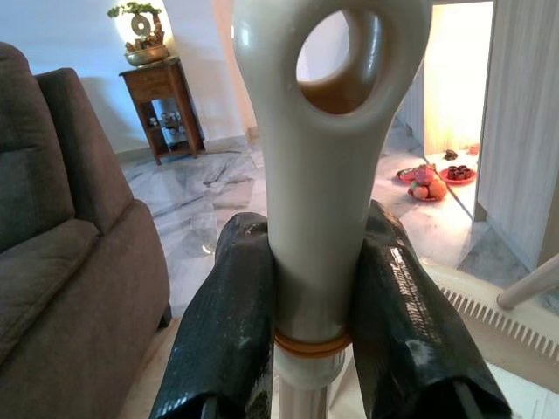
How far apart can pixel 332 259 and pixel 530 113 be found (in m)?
1.113

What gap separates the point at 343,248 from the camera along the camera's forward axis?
0.235ft

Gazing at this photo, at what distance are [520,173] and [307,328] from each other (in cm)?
117.9

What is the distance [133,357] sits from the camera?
0.916 metres

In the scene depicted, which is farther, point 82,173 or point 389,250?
point 82,173

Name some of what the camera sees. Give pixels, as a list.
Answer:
- cream looped broom handle (327, 131)

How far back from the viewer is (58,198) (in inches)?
32.70

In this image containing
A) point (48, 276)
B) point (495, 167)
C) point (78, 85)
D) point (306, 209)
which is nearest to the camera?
point (306, 209)

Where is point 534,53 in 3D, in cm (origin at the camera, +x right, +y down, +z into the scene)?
(62.6, -38.2, 89.1)

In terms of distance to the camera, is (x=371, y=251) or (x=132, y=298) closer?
(x=371, y=251)

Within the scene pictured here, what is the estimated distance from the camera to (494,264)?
1.188 meters

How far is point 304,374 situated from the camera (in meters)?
0.096

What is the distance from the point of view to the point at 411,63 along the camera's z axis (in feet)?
0.226

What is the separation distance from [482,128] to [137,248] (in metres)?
1.182

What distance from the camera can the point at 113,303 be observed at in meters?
0.851

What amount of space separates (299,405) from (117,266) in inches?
34.63

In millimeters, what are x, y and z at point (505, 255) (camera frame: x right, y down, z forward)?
(756, 165, 1214)

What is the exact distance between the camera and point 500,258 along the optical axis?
1205 mm
